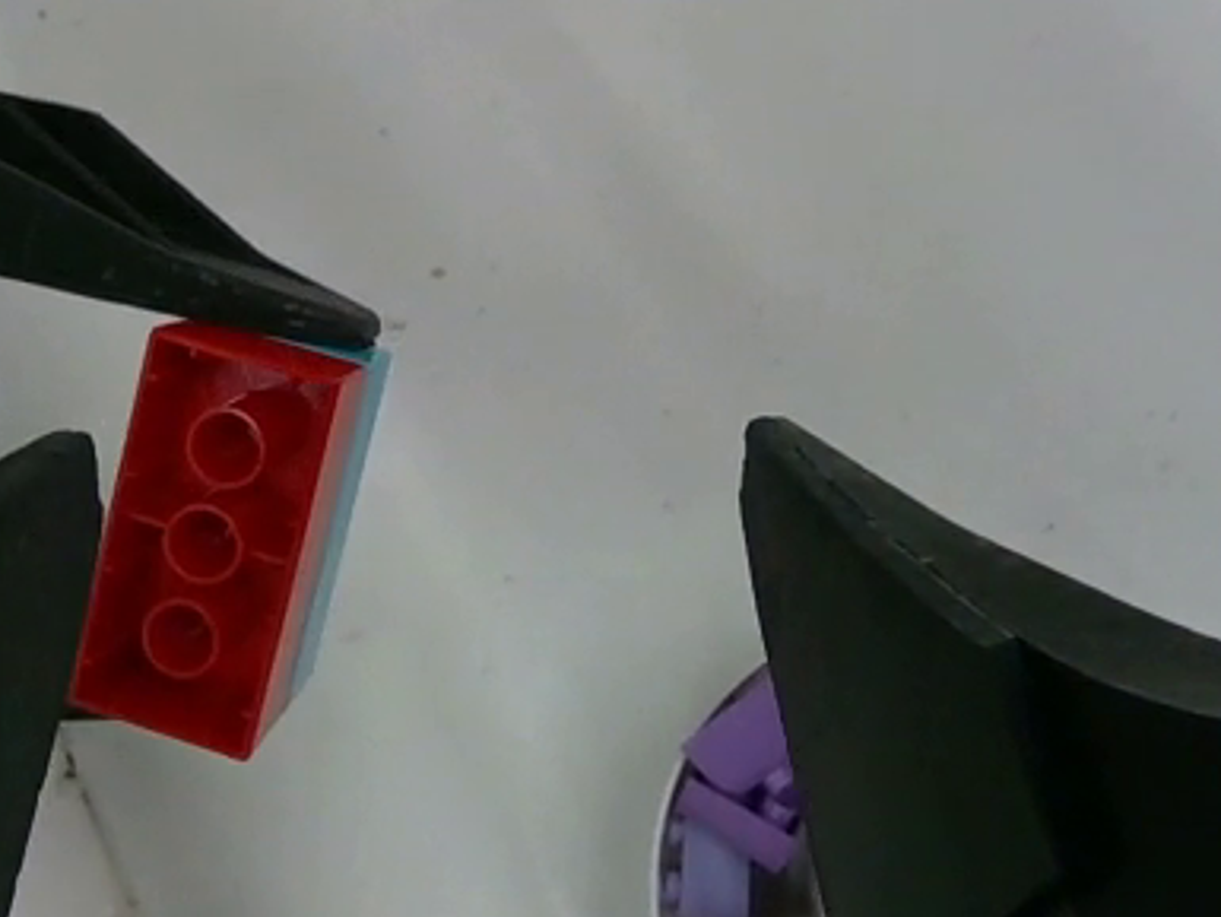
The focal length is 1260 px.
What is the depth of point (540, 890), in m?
0.420
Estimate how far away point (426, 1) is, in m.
0.552
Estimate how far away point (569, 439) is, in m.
0.472
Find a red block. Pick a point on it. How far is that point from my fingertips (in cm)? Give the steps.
Where the fingertips would meet: pixel (418, 453), depth ≈ 14.9 cm
Red block: pixel (236, 458), depth ≈ 19.9 cm
Ahead = object depth - fingertip depth = 19.9 - 14.9 = 5.0 cm
Right of the fingertips ≈ -3.1 cm
Down from the fingertips ≈ 0.7 cm
Total distance = √(ahead² + right² + down²) = √(5.0² + (-3.1)² + 0.7²) = 5.9 cm
